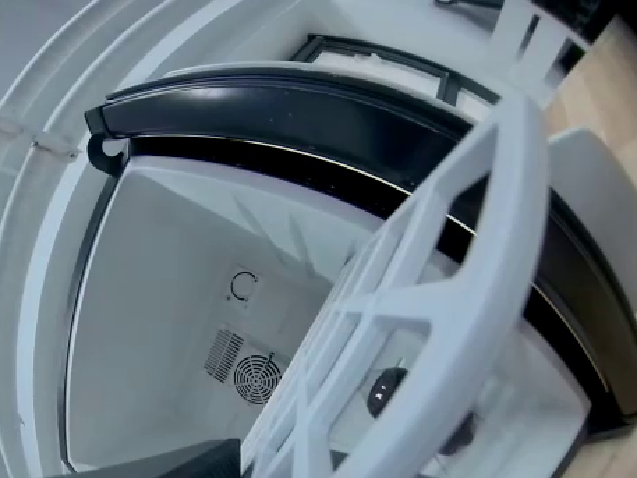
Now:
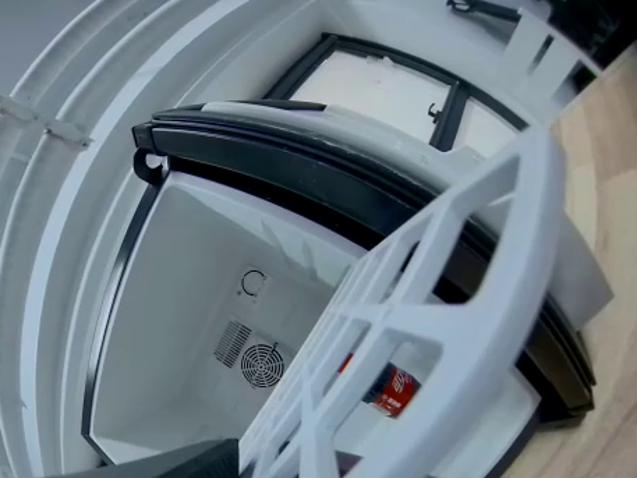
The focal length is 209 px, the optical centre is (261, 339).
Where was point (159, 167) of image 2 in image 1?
[119, 155]
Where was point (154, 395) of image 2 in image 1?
[138, 415]
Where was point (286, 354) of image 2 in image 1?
[283, 365]
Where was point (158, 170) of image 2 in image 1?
[118, 158]
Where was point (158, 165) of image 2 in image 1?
[118, 152]
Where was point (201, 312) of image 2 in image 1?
[186, 322]
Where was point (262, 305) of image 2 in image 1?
[254, 311]
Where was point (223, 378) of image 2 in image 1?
[216, 394]
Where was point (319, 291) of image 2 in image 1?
[317, 290]
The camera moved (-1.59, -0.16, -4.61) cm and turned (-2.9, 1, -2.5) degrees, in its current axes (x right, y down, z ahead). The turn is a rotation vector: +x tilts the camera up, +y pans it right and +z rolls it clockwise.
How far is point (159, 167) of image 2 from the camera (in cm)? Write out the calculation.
Match in image 1: (119, 155)
Lens distortion: too large to triangulate
Depth by eye ≈ 16.3 cm
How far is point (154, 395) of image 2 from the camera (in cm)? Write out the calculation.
Match in image 1: (138, 415)
Lens distortion: too large to triangulate
Depth by eye ≈ 35.0 cm
